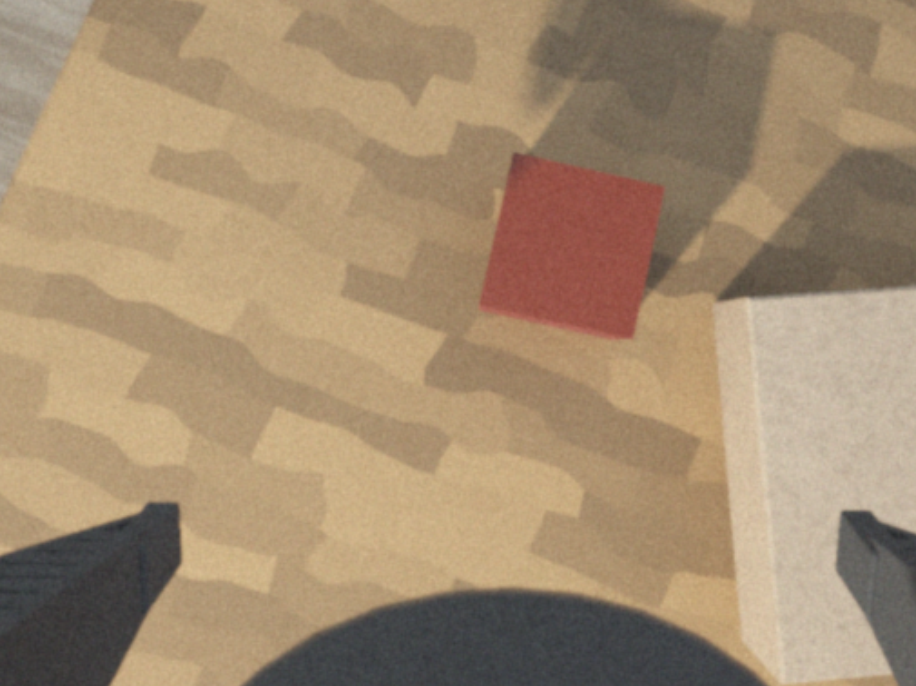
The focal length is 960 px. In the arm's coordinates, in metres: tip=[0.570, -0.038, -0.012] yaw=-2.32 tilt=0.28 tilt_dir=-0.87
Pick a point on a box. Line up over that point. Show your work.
Box: at (911, 443)
Where the gripper would land: (501, 474)
Error right in the picture: about 0.086 m
Error up in the picture: about 0.012 m
Picture right, in the arm's axes = (cos(yaw), sin(yaw)) = (cos(-2.32), sin(-2.32)) = (-0.681, -0.732)
Picture up, in the arm's axes = (-sin(yaw), cos(yaw)) = (0.732, -0.681)
Move = error right * picture right + error up * picture up = 0.086 * (-0.681, -0.732) + 0.012 * (0.732, -0.681) = (-0.050, -0.071) m
New position = tip + move = (0.570, -0.038) + (-0.050, -0.071) = (0.520, -0.109) m
Distance to move = sqrt((-0.050)^2 + (-0.071)^2) = 0.087 m
Lined up to begin with (within 0.02 m)? 0.087 >= 0.02, so no
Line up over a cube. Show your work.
Cube: at (572, 247)
Where the gripper would land: (501, 474)
Error right in the picture: about 0.013 m
Error up in the picture: about 0.052 m
Picture right, in the arm's axes = (cos(yaw), sin(yaw)) = (cos(-2.32), sin(-2.32)) = (-0.681, -0.732)
Picture up, in the arm's axes = (-sin(yaw), cos(yaw)) = (0.732, -0.681)
Move = error right * picture right + error up * picture up = 0.013 * (-0.681, -0.732) + 0.052 * (0.732, -0.681) = (0.029, -0.045) m
New position = tip + move = (0.570, -0.038) + (0.029, -0.045) = (0.599, -0.083) m
Distance to move = sqrt(0.029^2 + (-0.045)^2) = 0.054 m
Lined up to begin with (within 0.02 m)? 0.054 >= 0.02, so no
